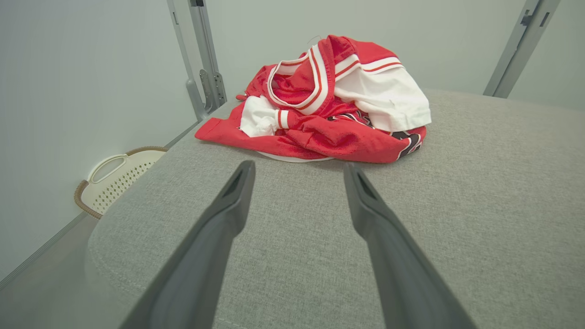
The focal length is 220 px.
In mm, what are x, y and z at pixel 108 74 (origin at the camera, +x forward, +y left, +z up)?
(522, 447, 204)

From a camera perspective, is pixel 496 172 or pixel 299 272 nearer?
pixel 299 272

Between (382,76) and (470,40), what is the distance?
554 millimetres

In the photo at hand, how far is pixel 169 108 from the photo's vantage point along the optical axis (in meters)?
0.717

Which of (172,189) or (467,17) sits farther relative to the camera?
(467,17)

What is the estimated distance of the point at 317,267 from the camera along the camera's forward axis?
0.583 feet

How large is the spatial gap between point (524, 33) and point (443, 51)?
195 millimetres

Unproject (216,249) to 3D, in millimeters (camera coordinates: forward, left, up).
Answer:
(68, 23, -28)

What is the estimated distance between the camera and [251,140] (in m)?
0.262

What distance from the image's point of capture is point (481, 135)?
0.283m

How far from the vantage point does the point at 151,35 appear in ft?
2.003

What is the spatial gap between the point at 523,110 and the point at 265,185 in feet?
1.419

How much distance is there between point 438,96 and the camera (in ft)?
1.270

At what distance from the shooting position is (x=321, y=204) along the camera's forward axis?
21.5cm

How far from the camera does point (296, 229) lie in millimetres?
199

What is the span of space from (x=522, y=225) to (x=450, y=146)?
0.357ft

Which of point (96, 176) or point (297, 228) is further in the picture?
point (96, 176)

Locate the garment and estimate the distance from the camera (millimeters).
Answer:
(333,105), 264 millimeters

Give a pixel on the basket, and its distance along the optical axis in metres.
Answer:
(116, 175), 0.580 metres
